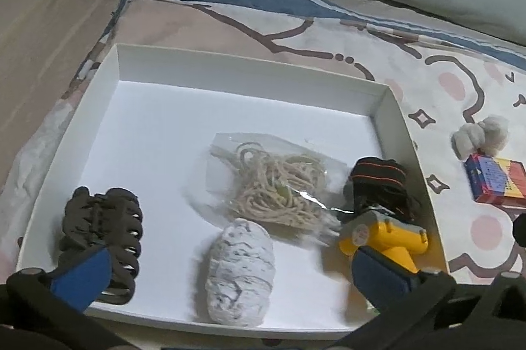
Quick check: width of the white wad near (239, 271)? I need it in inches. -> about 1.9 in
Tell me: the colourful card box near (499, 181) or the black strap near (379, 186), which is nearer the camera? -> the black strap
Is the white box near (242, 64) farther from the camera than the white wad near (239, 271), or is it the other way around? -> the white box
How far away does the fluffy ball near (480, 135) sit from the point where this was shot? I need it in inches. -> about 14.8 in
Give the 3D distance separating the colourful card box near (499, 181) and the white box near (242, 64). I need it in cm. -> about 33.2 cm
